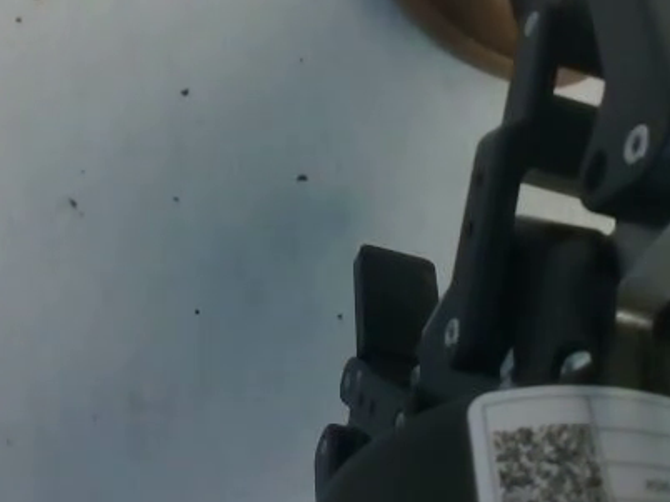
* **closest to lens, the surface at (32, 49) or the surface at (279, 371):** the surface at (32, 49)
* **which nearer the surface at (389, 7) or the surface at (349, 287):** the surface at (389, 7)
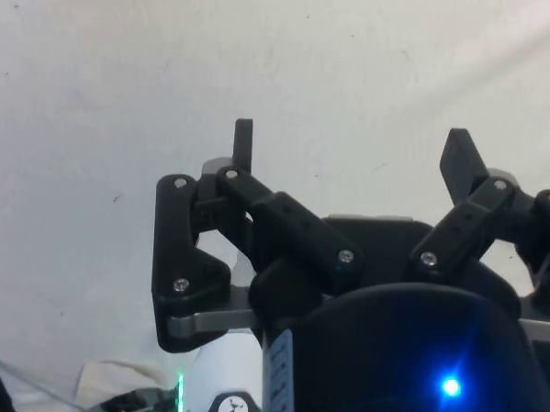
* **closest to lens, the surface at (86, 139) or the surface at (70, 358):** the surface at (86, 139)
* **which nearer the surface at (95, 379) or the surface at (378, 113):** the surface at (378, 113)
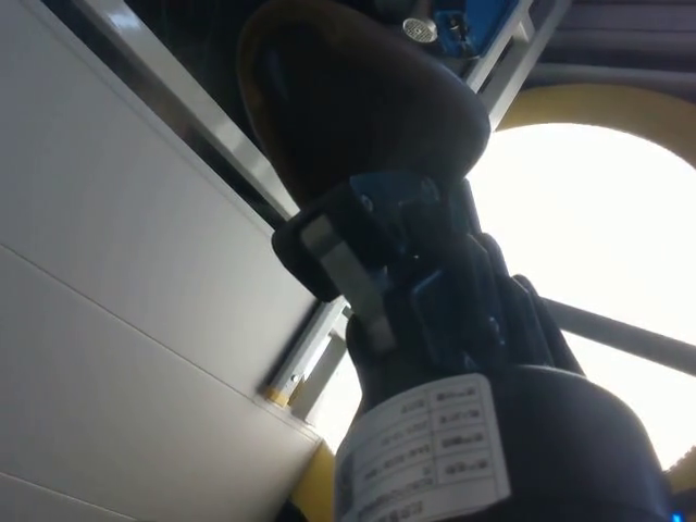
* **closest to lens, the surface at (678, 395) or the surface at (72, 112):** the surface at (72, 112)
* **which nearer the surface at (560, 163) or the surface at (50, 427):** the surface at (50, 427)
